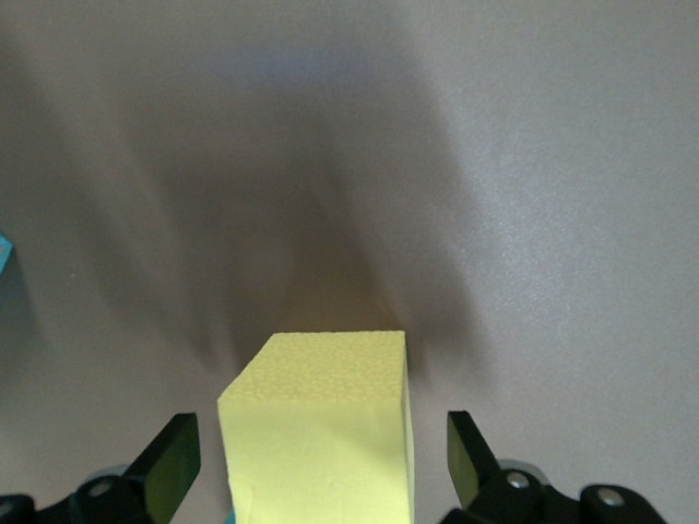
Operator: Does the camera see pixel (x=461, y=19) from a shorter distance than pixel (x=204, y=179)?
Robot: Yep
Operator: What is the direct line distance between pixel (x=117, y=276) and pixel (x=204, y=179)? Roughly is fine. Reply in plain English.
Robot: About 0.06 meters.
Operator: Could you work out the distance between pixel (x=138, y=45) and pixel (x=461, y=19)? Roughly is fine. Reply in plain English.
Robot: Somewhere around 0.13 meters.
Operator: depth from camera for pixel (x=117, y=276)
Roughly is fine. Reply in plain English.
Robot: Around 0.19 meters.
Operator: Tell me the distance from the viewpoint to pixel (x=85, y=99). Roughly is fine. Reply in plain English.
Robot: 0.18 meters or so.
Operator: Find the distance between pixel (x=85, y=99) and pixel (x=436, y=364). Roughly is fine. Reply in plain English.
Robot: I get 0.19 meters.
Operator: Distance from camera to pixel (x=233, y=192): does it exceed 0.09 meters?
Robot: Yep
Operator: So how far away from us is pixel (x=138, y=45) in this picture? Roughly is fine. Reply in plain English.
Robot: About 0.17 meters from the camera.
